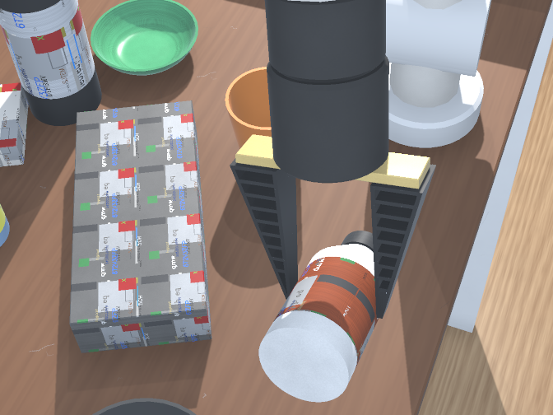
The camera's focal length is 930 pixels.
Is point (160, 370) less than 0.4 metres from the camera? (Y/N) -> N.
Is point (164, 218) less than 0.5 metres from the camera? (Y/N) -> N.
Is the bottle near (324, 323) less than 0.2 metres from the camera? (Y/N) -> N.
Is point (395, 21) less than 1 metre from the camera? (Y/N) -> Y.
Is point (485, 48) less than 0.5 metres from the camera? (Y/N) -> N.
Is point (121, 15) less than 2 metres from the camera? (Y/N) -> Y.
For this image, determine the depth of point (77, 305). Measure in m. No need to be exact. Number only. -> 0.75
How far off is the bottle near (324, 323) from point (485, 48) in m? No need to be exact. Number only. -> 0.57
